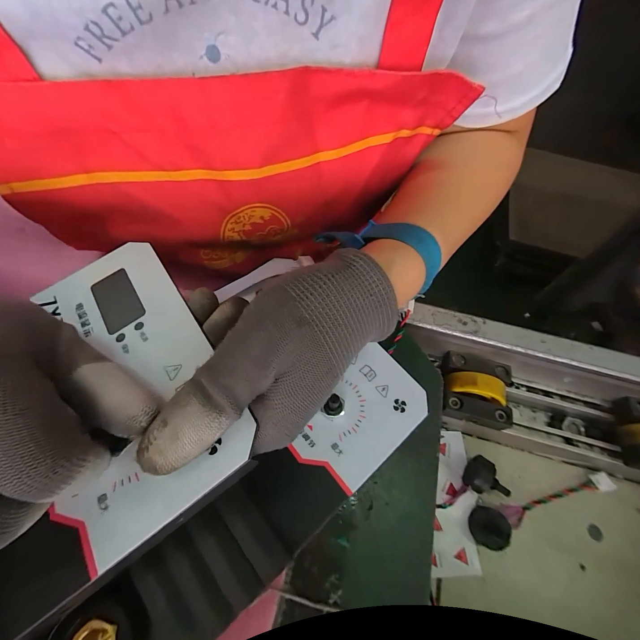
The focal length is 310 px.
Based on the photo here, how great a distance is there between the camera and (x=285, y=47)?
15.6cm

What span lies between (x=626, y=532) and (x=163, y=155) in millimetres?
430

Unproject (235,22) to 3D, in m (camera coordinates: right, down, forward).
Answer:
(-0.041, -0.145, 0.150)

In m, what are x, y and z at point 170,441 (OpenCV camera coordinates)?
(-0.053, 0.043, 0.109)

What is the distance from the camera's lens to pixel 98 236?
201 millimetres

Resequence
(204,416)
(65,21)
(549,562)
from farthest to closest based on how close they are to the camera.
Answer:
1. (549,562)
2. (65,21)
3. (204,416)

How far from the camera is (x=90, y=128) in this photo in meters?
0.154

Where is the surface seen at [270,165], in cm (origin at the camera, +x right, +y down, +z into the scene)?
(-2.8, -8.8, 17.5)

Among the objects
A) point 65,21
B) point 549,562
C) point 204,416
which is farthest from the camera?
point 549,562

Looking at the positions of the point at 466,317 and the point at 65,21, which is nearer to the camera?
the point at 65,21

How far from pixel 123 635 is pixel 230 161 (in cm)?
22.7

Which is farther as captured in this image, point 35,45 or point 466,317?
point 466,317

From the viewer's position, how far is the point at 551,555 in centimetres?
23.9

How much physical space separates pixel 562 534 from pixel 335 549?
0.675 ft

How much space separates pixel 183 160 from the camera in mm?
169

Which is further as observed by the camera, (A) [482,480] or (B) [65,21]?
(A) [482,480]

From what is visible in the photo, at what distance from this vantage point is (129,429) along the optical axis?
114 mm

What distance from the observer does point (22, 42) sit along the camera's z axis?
0.451 feet

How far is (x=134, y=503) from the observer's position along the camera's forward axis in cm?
11.7

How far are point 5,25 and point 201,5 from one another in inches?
3.29

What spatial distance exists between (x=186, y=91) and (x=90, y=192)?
3.05 inches

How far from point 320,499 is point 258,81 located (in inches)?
8.61

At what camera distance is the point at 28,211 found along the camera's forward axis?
18.1 cm
